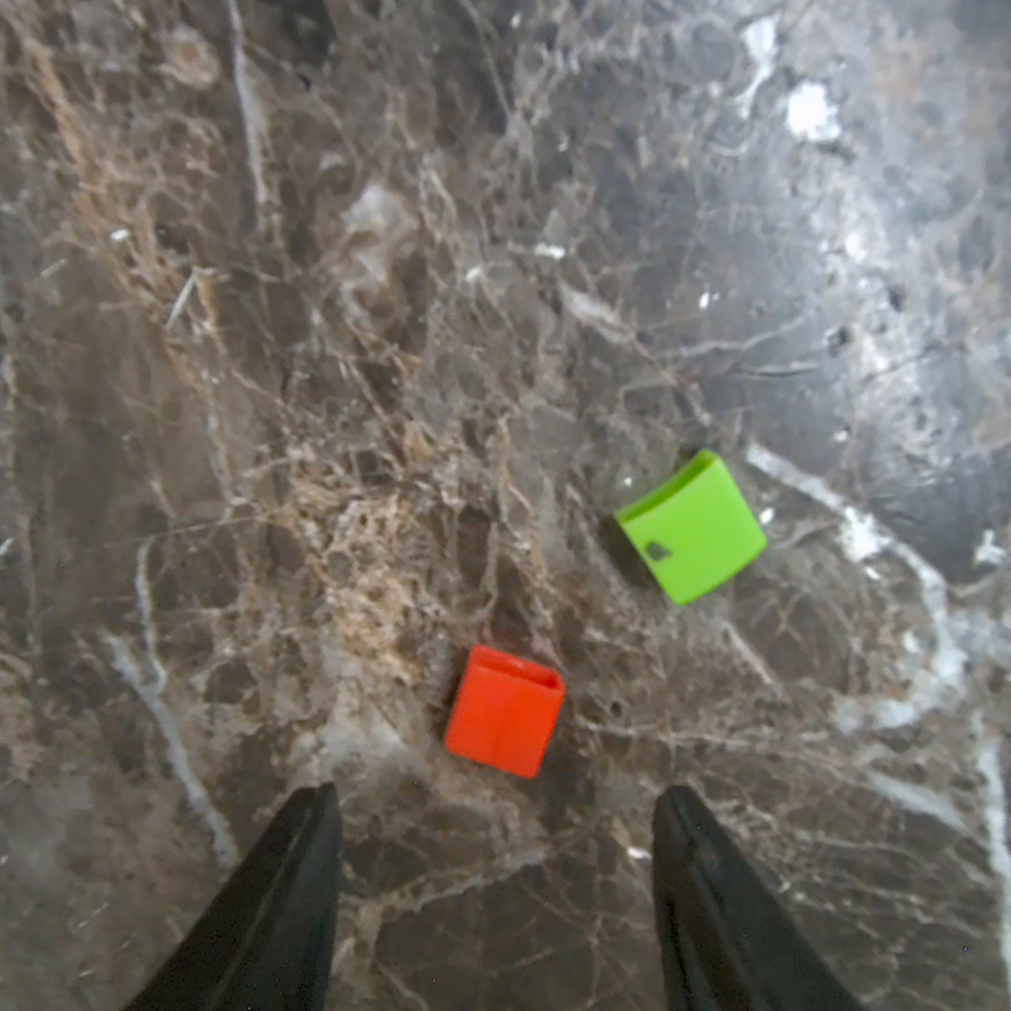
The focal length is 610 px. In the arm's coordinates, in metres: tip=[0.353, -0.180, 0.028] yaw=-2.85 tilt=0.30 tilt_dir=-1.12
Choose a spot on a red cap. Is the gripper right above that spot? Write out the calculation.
Red cap: at (502, 711)
Where the gripper would land: (496, 764)
Gap right in the picture ≈ 0.001 m
Gap up in the picture ≈ 0.009 m
Picture right, in the arm's axes = (cos(yaw), sin(yaw)) = (cos(-2.85), sin(-2.85)) = (-0.958, -0.287)
Picture up, in the arm's axes = (-sin(yaw), cos(yaw)) = (0.287, -0.958)
Move = gap right × picture right + gap up × picture up = 0.001 × (-0.958, -0.287) + 0.009 × (0.287, -0.958) = (0.002, -0.009) m
Target = tip + move = (0.353, -0.180) + (0.002, -0.009) = (0.355, -0.189) m
Length of the move = √(0.002² + (-0.009)²) = 0.009 m
Lined up (within 0.02 m)? 0.009 < 0.02, so yes
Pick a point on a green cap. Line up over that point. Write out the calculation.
Green cap: at (693, 529)
Where the gripper would land: (496, 764)
Gap right in the picture ≈ 0.031 m
Gap up in the picture ≈ 0.041 m
Picture right, in the arm's axes = (cos(yaw), sin(yaw)) = (cos(-2.85), sin(-2.85)) = (-0.958, -0.287)
Picture up, in the arm's axes = (-sin(yaw), cos(yaw)) = (0.287, -0.958)
Move = gap right × picture right + gap up × picture up = 0.031 × (-0.958, -0.287) + 0.041 × (0.287, -0.958) = (-0.018, -0.048) m
Target = tip + move = (0.353, -0.180) + (-0.018, -0.048) = (0.335, -0.228) m
Length of the move = √((-0.018)² + (-0.048)²) = 0.051 m
Lined up before moving (within 0.02 m)? 0.051 ≥ 0.02, so no
